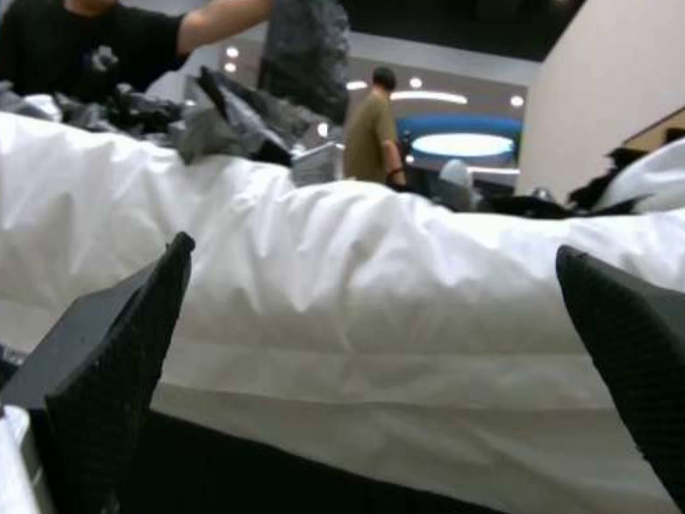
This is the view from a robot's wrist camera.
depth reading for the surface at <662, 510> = 38 cm
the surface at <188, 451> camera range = 48 cm
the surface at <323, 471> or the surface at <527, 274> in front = The surface at <527, 274>
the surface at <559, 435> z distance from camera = 39 cm
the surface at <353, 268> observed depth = 42 cm
